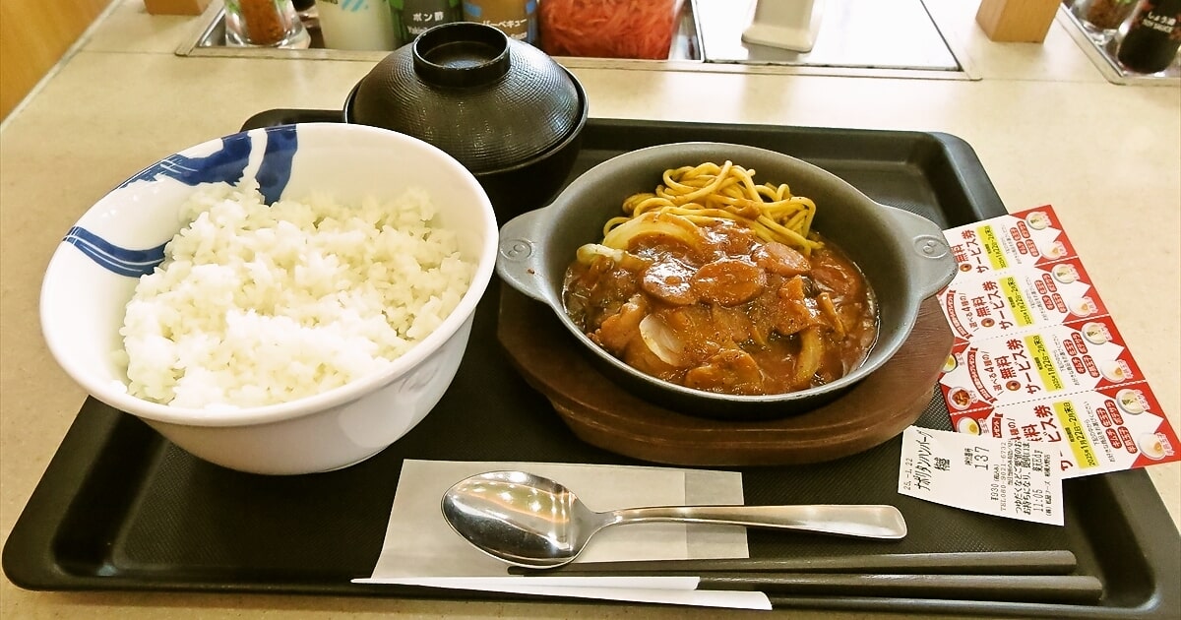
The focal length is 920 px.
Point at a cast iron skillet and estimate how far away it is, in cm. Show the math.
Pixel: (839, 219)
Edges: (503, 241), (950, 277)
Span in pixels = √((950 − 503)² + (277 − 241)²) = 448 px
True span ≈ 20.4 cm
Depth = focal length × true span ÷ span in pixels = 920 × 20.4 ÷ 448 = 41.9 cm
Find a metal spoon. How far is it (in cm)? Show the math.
Pixel: (569, 525)
Edges: (445, 518), (902, 521)
Span in pixels = √((902 − 445)² + (521 − 518)²) = 457 px
True span ≈ 17.6 cm
Depth = focal length × true span ÷ span in pixels = 920 × 17.6 ÷ 457 = 35.4 cm
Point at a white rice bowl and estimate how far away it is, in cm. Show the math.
Pixel: (278, 321)
Edges: (47, 336), (494, 254)
Span in pixels = √((494 − 47)² + (336 − 254)²) = 454 px
True span ≈ 18.0 cm
Depth = focal length × true span ÷ span in pixels = 920 × 18.0 ÷ 454 = 36.5 cm
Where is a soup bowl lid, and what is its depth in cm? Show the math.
Pixel: (470, 95)
Edges: (356, 84), (581, 107)
Span in pixels = √((581 − 356)² + (107 − 84)²) = 226 px
True span ≈ 10.9 cm
Depth = focal length × true span ÷ span in pixels = 920 × 10.9 ÷ 226 = 44.4 cm
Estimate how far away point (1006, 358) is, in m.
0.423
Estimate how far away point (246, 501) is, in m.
0.368
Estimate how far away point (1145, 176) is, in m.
0.566
